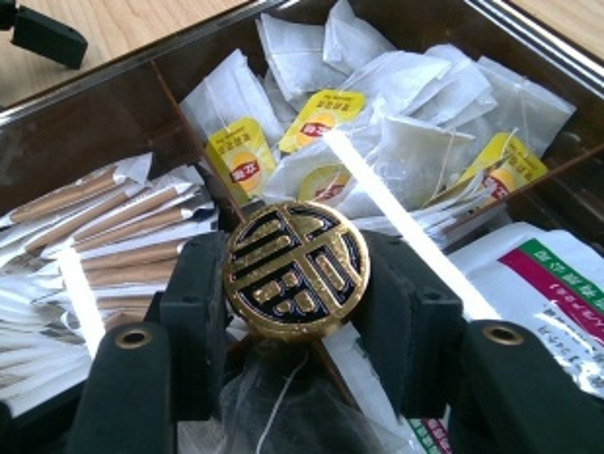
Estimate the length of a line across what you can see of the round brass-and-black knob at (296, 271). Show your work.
True size ≈ 3.1 cm
Edges: (296, 201), (296, 338)
Size in the image = 338 − 201 = 137 px
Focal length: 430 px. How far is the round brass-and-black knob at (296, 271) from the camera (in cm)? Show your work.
Distance = focal length × true size ÷ size in the image = 430 × 3.1 ÷ 137 = 9.7 cm
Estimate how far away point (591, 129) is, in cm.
14.5
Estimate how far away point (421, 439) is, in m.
0.109
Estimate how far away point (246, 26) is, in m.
0.182
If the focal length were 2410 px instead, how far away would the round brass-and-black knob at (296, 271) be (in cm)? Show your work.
Distance = focal length × true size ÷ size in the image = 2410 × 3.1 ÷ 137 = 54.5 cm
